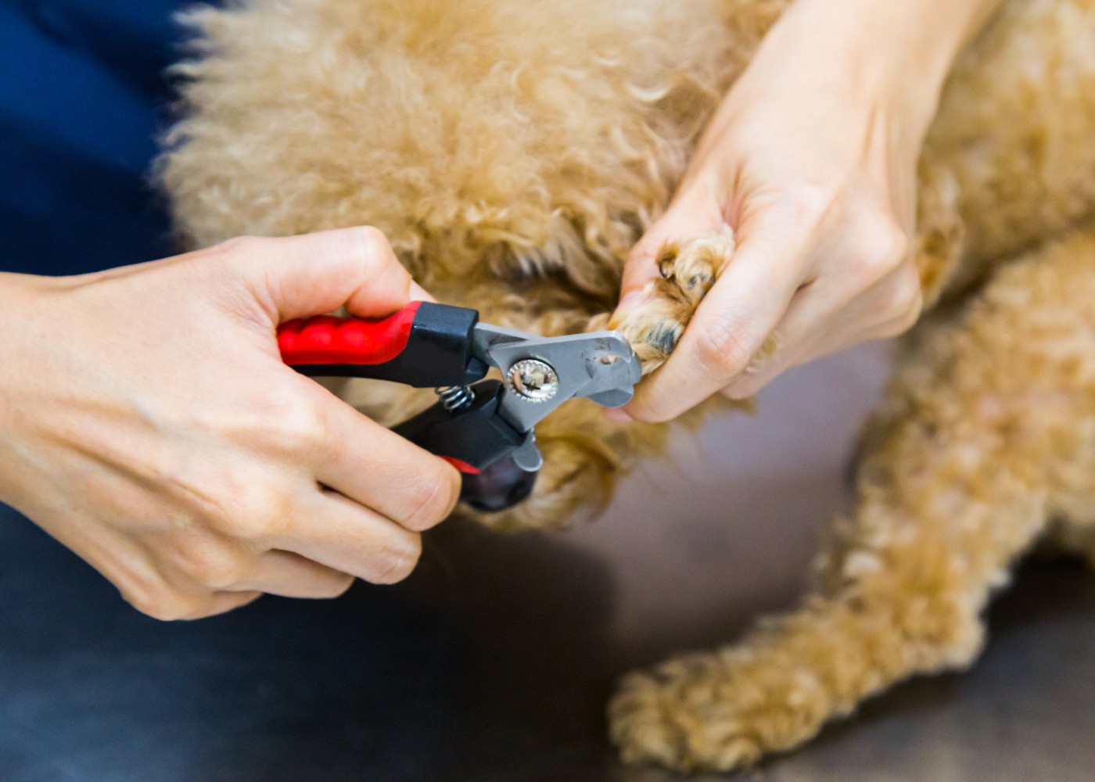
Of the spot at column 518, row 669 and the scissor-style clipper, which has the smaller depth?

scissor-style clipper

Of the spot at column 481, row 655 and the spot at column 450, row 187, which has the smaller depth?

spot at column 450, row 187

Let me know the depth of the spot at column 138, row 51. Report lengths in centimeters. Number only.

37.6

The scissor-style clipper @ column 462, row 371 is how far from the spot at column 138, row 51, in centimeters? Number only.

16.1

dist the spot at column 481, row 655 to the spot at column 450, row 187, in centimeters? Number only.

15.6

